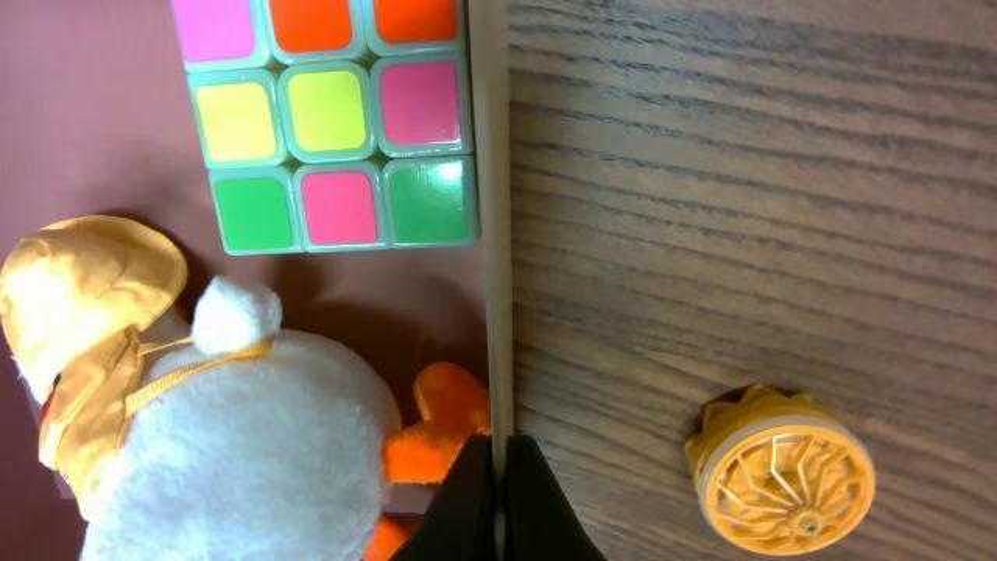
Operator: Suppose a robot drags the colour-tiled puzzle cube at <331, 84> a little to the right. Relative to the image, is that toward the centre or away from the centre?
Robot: toward the centre
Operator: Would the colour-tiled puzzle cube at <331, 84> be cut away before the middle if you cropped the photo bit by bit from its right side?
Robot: no
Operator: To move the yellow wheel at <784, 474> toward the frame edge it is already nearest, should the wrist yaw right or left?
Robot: left
